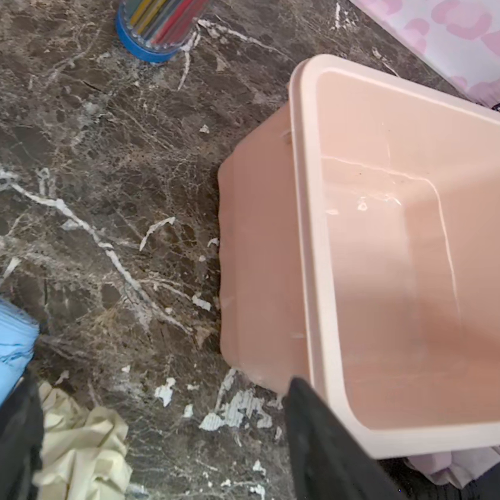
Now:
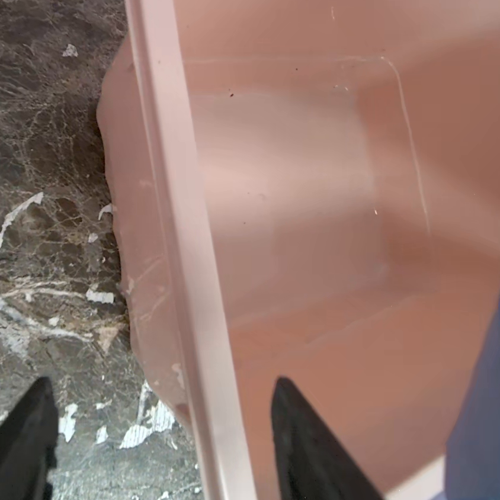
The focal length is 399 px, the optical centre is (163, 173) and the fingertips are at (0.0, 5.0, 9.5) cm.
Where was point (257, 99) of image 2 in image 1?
[331, 188]
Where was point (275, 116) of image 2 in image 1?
[339, 205]
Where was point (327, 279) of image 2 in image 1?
[373, 344]
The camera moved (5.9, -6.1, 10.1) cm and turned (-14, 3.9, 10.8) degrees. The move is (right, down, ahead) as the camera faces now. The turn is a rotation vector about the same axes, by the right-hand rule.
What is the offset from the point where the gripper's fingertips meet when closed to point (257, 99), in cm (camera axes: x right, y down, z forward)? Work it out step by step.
In image 1: (331, 188)
Lens distortion: small, but non-square pixels can throw off triangulation
Estimated depth ≈ 31.4 cm
Right of the camera ≈ 7.5 cm
Down from the camera ≈ -5.5 cm
From the fingertips = (right, down, depth) - fingertips = (7.5, -5.5, 31.4) - (0.0, 5.0, 9.5) = (7.5, -10.5, 21.9) cm
Between the fingers? no
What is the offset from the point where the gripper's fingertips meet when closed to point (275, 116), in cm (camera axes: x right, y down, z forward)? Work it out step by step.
In image 1: (339, 205)
Lens distortion: small, but non-square pixels can throw off triangulation
Estimated depth ≈ 32.0 cm
Right of the camera ≈ 9.0 cm
Down from the camera ≈ -4.3 cm
From the fingertips = (right, down, depth) - fingertips = (9.0, -4.3, 32.0) - (0.0, 5.0, 9.5) = (9.0, -9.3, 22.5) cm
Between the fingers? no
